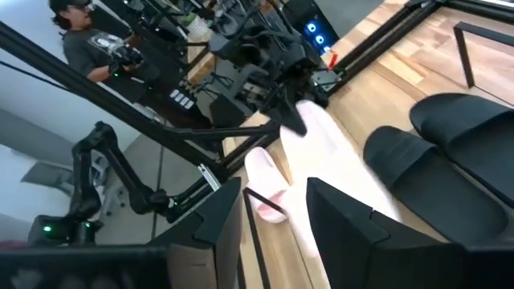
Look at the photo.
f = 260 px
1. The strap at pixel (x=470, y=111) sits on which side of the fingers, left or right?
right
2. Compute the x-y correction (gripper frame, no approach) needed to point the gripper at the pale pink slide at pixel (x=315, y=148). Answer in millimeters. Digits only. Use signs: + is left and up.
-63, -66
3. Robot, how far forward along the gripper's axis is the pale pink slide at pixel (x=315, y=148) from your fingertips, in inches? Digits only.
8.1
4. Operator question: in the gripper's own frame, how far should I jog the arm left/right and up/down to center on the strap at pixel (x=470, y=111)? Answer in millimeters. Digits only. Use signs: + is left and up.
-284, -31
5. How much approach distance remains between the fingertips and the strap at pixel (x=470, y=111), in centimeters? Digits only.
25.1
